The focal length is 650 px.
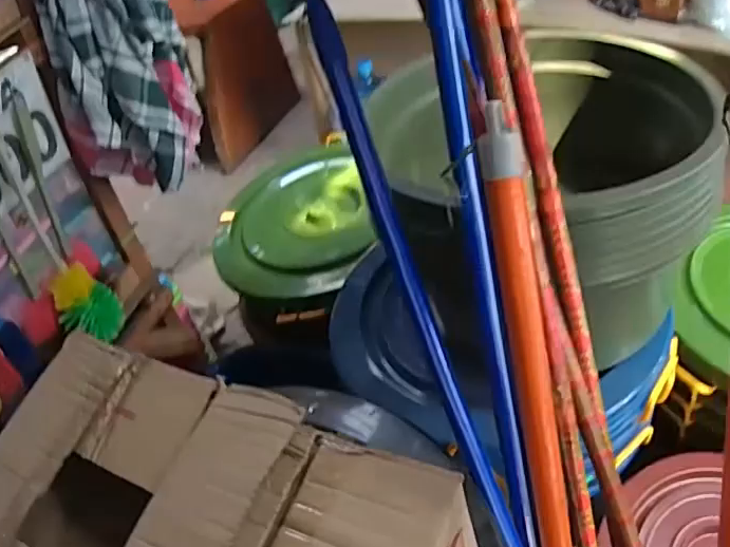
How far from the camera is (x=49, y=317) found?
1.004m

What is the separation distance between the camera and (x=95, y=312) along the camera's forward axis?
1.057 metres

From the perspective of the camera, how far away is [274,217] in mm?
1371

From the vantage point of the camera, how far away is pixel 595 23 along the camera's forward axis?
171.2 centimetres

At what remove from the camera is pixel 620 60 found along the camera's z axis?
83.4 cm

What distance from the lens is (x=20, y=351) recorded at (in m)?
0.994

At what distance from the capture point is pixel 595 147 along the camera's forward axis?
0.893m
